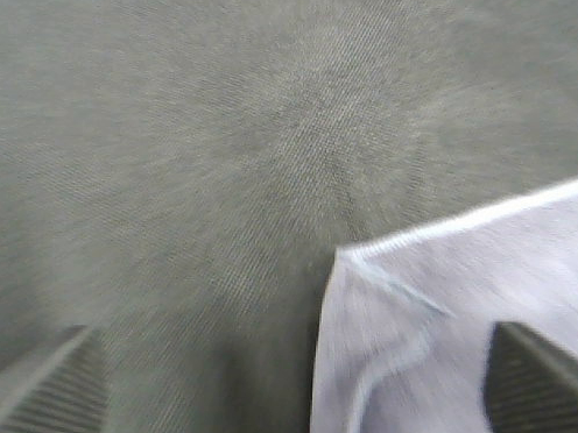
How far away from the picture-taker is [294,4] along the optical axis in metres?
0.340

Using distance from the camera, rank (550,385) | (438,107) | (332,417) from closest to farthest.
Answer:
(550,385)
(332,417)
(438,107)

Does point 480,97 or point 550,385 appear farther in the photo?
point 480,97

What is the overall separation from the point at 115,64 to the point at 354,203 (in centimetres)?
16.3

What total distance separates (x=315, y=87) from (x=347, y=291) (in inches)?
4.59

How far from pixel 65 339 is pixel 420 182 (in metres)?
0.206

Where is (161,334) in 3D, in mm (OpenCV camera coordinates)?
(-57, 53, 261)

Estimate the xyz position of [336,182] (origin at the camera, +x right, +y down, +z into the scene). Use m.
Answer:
(0.023, -0.017, 0.285)

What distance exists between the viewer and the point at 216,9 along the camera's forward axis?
344 millimetres

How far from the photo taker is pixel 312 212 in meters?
0.279

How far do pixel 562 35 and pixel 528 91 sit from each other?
43 mm

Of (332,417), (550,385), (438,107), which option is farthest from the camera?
(438,107)

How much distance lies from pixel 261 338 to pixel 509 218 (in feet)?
0.417

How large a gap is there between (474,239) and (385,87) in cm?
9.6

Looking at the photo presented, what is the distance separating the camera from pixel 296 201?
0.926ft

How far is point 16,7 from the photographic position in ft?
1.184

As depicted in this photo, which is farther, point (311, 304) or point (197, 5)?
point (197, 5)

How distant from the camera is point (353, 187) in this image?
11.12 inches

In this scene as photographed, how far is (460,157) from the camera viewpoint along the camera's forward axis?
284 millimetres

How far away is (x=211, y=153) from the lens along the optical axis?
300 millimetres

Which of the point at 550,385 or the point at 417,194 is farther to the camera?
the point at 417,194

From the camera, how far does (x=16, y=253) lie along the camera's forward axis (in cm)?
28.5

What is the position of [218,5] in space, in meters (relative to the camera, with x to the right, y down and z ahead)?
(-0.042, -0.127, 0.346)
